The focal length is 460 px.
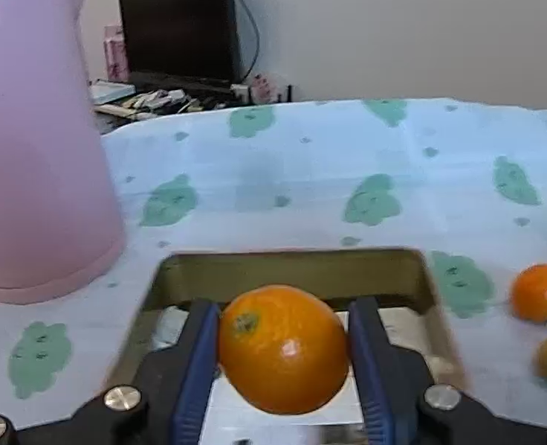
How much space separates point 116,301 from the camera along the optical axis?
0.958 feet

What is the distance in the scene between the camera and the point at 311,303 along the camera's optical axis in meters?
0.117

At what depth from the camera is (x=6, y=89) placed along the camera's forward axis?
0.236m

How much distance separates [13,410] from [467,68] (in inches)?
57.52

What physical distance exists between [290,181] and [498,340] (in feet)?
0.749

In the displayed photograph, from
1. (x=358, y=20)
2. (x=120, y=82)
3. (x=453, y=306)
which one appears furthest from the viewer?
(x=120, y=82)

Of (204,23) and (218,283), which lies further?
(204,23)

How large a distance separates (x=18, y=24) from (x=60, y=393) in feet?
0.712

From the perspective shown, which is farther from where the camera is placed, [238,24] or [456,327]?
[238,24]

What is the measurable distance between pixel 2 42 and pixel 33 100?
43 millimetres

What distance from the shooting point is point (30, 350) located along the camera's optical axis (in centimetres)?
24.7

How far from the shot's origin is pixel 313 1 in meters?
1.533

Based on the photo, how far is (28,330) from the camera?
263 millimetres

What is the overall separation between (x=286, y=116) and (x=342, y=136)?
5.7cm

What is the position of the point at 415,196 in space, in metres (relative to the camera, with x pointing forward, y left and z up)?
(0.382, -0.123, 0.022)

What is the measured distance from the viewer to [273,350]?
4.20 inches

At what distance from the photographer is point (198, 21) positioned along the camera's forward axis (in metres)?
1.736

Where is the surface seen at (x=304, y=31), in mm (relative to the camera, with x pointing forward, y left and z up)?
(1613, -115, 720)

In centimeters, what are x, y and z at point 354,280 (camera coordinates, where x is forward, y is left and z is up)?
(25.8, -4.6, -3.4)

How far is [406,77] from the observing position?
1.449 meters

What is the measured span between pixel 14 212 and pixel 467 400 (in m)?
0.285

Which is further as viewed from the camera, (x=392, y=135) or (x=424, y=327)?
(x=392, y=135)

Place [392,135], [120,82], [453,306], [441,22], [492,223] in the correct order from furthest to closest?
1. [120,82]
2. [441,22]
3. [392,135]
4. [492,223]
5. [453,306]
